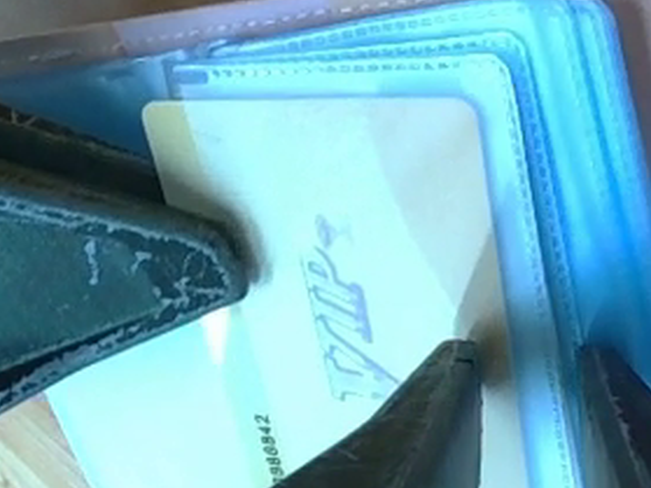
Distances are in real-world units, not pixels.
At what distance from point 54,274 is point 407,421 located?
7.1 cm

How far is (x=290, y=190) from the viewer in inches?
6.17

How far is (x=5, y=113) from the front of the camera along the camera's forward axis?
166 millimetres

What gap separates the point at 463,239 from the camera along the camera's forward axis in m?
0.142

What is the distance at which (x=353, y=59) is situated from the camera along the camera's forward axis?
0.144 meters

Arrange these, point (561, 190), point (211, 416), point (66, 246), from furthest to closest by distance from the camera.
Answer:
point (211, 416) > point (66, 246) > point (561, 190)

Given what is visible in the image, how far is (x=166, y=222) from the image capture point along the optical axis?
0.157m

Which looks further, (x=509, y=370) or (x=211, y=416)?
(x=211, y=416)

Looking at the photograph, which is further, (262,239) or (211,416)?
(211,416)

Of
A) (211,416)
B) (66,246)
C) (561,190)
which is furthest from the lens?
(211,416)

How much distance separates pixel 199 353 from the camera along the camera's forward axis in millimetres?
183

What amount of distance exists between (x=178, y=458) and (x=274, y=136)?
0.242ft

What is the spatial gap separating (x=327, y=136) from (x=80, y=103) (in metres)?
0.050

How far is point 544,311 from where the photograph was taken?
0.455ft

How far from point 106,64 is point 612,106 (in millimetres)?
88

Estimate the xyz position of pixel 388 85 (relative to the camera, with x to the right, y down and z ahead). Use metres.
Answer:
(0.009, -0.022, 0.141)

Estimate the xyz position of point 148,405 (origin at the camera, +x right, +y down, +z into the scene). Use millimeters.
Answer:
(-31, 30, 196)

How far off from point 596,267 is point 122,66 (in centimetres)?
8.5

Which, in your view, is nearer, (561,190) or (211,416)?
(561,190)

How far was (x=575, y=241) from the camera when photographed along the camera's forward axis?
13.2cm

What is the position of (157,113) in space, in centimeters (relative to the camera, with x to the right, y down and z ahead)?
(-2.5, -2.0, 16.6)

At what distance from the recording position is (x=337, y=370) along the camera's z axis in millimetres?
166

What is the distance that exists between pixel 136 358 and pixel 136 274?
0.128 ft
